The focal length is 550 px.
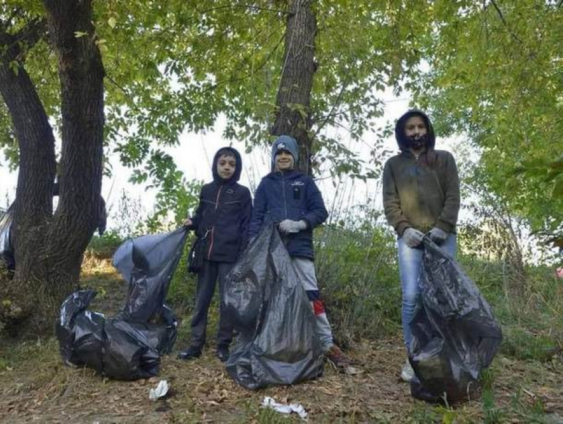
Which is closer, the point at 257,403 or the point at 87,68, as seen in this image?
the point at 257,403

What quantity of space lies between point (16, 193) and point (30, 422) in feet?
9.65

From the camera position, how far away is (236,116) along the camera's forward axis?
7816 mm

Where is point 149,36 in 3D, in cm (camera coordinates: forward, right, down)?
(544, -132, -175)

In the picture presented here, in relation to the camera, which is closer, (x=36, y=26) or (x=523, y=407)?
(x=523, y=407)

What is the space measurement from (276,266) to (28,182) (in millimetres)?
3171

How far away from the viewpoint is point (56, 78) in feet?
24.6

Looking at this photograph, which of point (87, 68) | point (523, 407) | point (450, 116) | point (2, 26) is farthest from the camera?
point (450, 116)

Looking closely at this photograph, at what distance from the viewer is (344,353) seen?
4250mm

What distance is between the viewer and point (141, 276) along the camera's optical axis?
4160 mm

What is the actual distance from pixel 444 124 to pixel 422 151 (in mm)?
16791

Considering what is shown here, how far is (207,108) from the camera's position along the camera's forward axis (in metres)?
6.98

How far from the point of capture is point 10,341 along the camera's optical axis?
4945 mm

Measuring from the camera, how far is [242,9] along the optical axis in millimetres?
5773

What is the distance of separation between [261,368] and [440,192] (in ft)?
5.24

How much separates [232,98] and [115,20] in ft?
11.2

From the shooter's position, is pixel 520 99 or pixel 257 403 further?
pixel 520 99

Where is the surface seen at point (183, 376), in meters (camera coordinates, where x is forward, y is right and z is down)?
(3.75, -0.68, 1.13)

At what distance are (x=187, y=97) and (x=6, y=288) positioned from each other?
3.01 metres

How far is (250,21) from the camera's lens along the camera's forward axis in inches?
232

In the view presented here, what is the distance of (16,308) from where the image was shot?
4875 mm

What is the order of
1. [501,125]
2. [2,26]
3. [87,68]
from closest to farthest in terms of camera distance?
1. [87,68]
2. [2,26]
3. [501,125]

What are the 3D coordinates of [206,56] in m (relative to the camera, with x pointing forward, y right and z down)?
(6.55, -0.90, -1.87)
